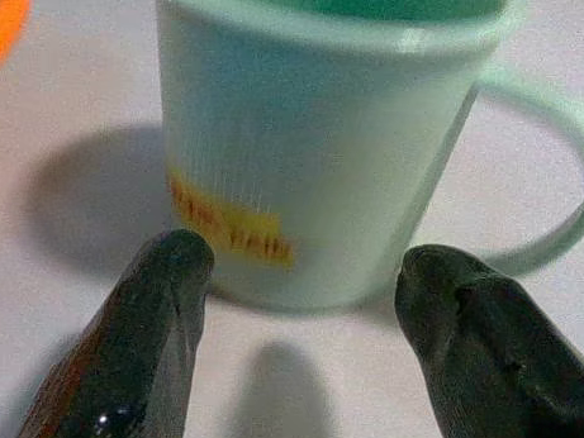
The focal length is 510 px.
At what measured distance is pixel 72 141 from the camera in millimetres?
198

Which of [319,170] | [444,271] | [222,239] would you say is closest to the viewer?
[444,271]

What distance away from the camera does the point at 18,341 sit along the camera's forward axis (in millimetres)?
131

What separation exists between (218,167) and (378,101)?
3.9 centimetres

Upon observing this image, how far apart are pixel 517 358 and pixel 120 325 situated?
2.02 inches

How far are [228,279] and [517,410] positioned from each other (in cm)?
9.2

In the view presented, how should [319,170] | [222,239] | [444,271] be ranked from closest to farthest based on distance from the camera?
1. [444,271]
2. [319,170]
3. [222,239]

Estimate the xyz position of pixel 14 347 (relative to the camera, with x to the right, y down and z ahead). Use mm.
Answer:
(-72, 33, 129)

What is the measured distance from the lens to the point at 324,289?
0.142 m

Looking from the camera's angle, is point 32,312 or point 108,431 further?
point 32,312

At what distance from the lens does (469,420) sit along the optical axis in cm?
7.3

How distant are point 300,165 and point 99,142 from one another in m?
0.119

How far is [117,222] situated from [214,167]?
64mm

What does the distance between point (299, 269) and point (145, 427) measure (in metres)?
0.080

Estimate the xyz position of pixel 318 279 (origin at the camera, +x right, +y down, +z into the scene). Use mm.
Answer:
(7, 16, 138)

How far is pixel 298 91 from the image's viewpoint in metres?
0.100

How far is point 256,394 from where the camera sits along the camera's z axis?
0.128 meters

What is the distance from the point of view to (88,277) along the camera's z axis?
150 millimetres

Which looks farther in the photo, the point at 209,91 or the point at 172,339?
the point at 209,91

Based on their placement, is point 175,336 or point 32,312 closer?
point 175,336

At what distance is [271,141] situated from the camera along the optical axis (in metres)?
0.108

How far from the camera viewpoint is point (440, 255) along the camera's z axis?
0.096 metres

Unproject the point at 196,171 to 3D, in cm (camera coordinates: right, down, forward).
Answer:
(-2.3, -1.1, 12.3)
